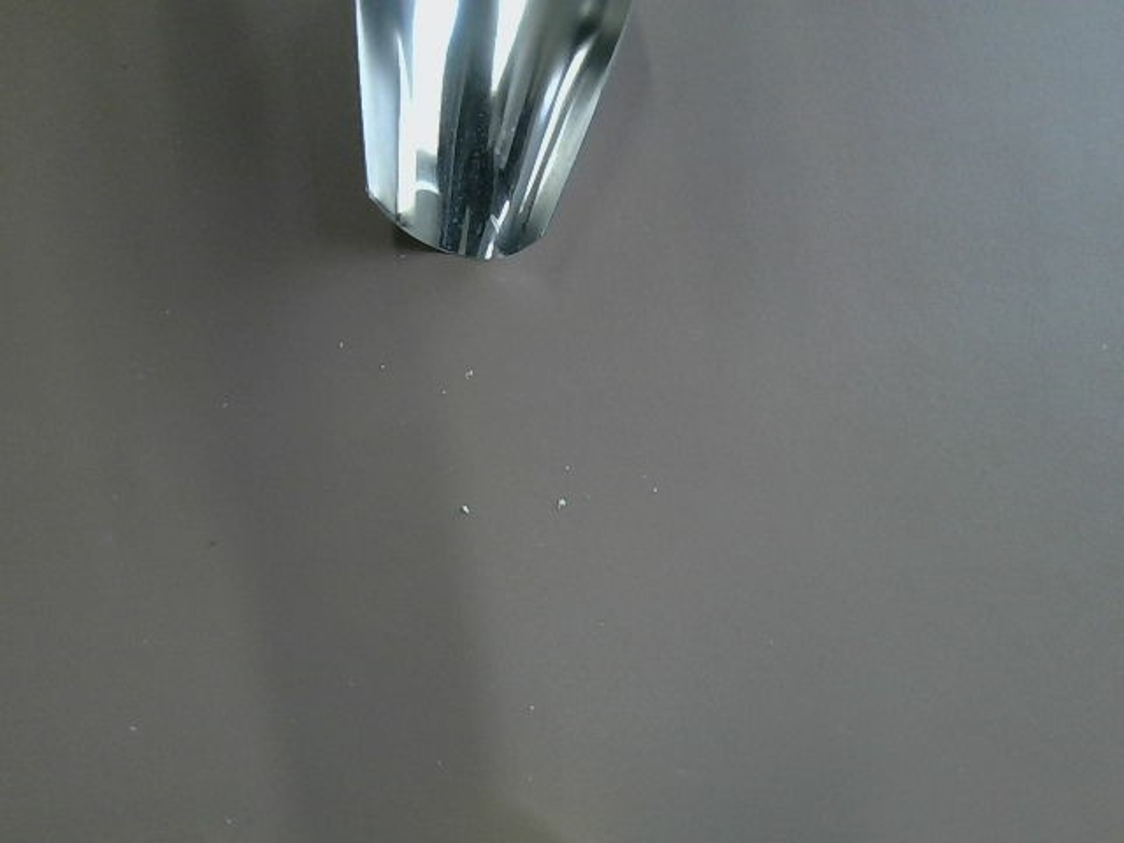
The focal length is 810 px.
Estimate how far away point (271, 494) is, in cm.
33.5
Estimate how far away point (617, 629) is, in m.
0.335
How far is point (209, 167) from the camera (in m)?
0.323
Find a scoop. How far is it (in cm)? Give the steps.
Position in the image: (485, 116)
Endpoints: (362, 129), (587, 129)
Apparent span = 587 - 362 = 225 px
Physical span ≈ 8.1 cm
Distance = focal length * physical span / apparent span = 810 * 8.1 / 225 = 29.2 cm
